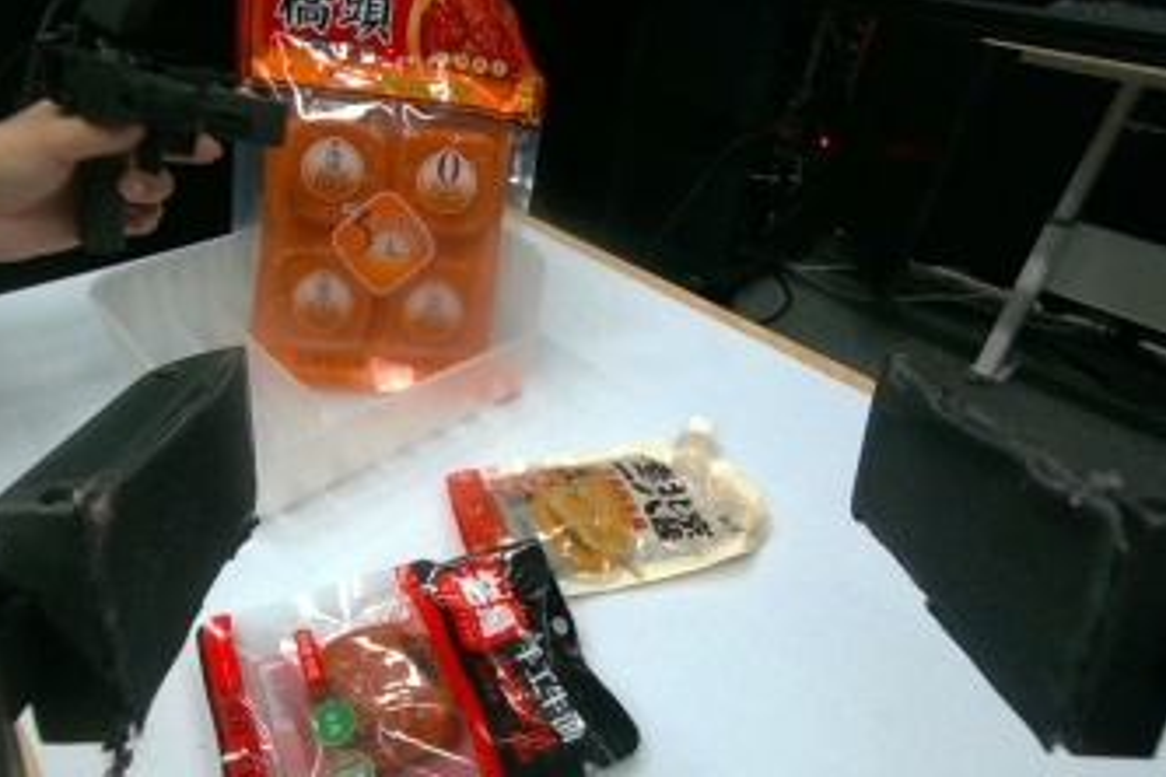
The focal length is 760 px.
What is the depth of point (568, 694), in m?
0.30
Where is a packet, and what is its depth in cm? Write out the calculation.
Position in the image: (414, 673)
Endpoints: (216, 713), (579, 655)
Span in the image = √((579 − 216)² + (713 − 655)²) = 368 px
Real span ≈ 14.6 cm
Distance from the camera = focal length × real span / span in the image = 760 × 14.6 / 368 = 30.2 cm
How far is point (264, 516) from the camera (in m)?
0.39
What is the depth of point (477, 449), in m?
0.45
